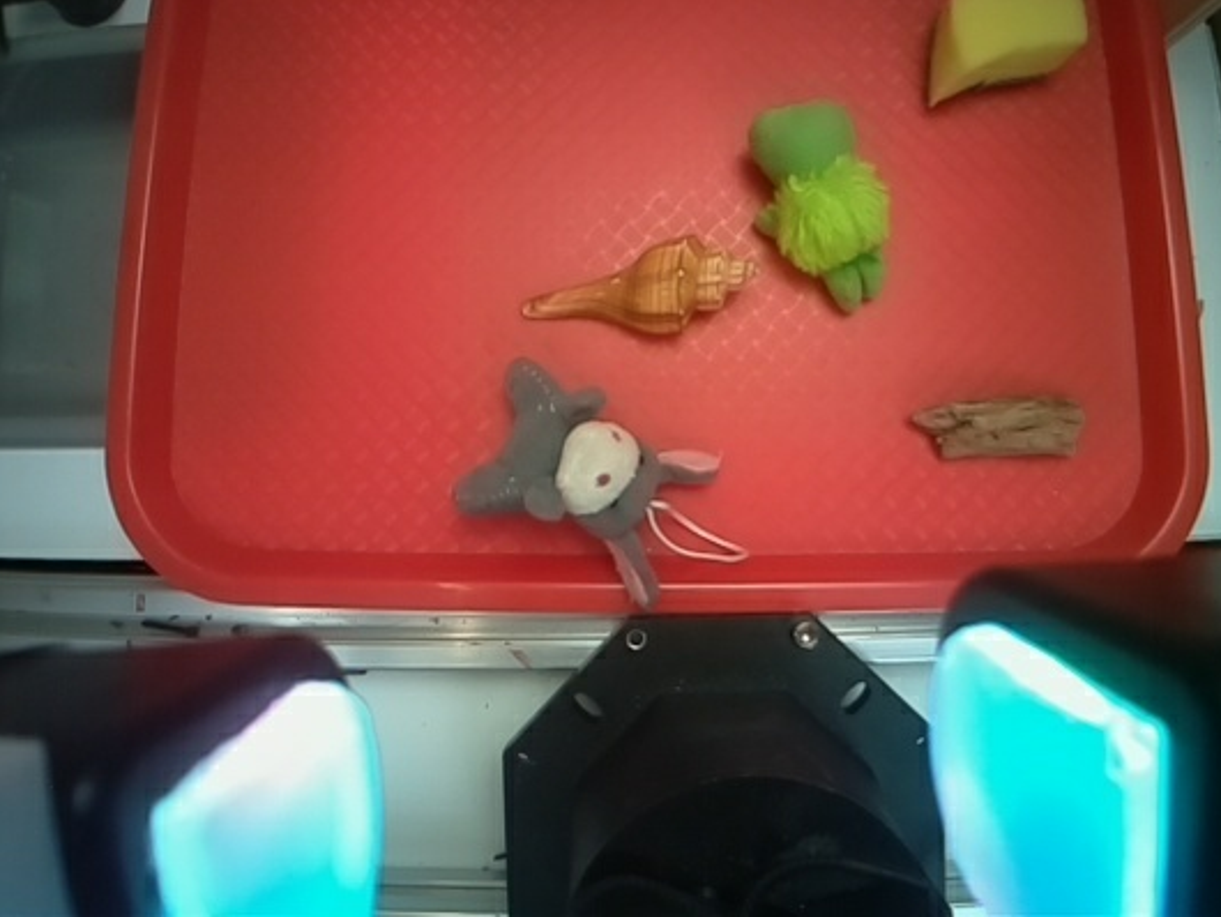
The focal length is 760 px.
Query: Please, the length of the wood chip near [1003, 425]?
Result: 6.1cm
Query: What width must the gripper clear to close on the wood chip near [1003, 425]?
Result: 2.2cm
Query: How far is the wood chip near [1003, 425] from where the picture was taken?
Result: 28.0cm
